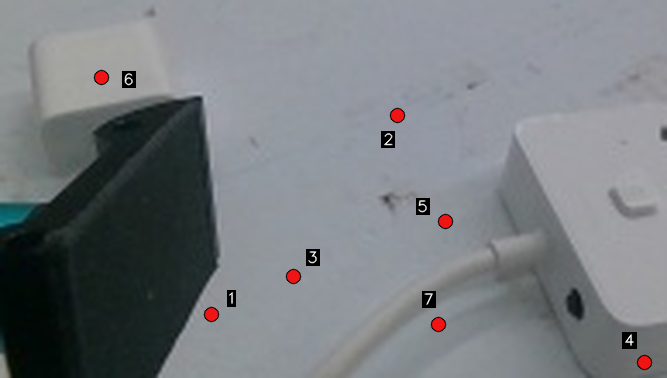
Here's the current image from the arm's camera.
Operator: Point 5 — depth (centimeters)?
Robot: Roughly 25.8 cm.
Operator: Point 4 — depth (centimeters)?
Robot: Around 20.7 cm.
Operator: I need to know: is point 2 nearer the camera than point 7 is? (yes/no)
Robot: No.
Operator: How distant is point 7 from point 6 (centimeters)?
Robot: Just about 14.4 cm.
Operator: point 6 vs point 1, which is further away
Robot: Point 6 is the farther one.
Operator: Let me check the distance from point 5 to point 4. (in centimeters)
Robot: Just about 8.1 cm.
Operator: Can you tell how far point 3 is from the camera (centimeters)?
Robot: 24.3 cm.
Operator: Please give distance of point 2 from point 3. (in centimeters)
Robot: Around 8.7 cm.
